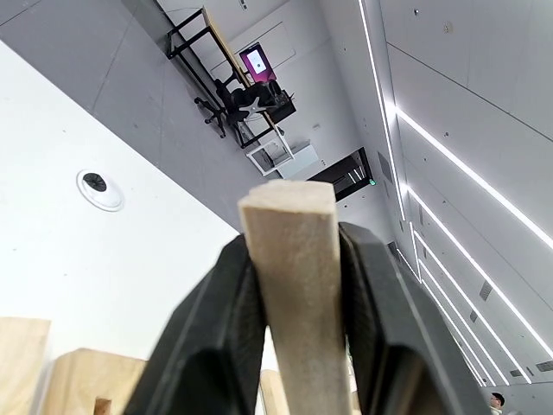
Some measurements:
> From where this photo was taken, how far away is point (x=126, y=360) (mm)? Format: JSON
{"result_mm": 230}
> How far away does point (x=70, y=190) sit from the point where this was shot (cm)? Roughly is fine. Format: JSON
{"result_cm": 30}
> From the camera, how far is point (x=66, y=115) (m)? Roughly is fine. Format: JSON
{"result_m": 0.35}
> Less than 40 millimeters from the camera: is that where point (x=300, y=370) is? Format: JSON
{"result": false}
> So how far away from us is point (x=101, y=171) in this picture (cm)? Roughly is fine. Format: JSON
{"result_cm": 35}
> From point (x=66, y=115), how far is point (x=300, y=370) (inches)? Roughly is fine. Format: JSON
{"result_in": 17}
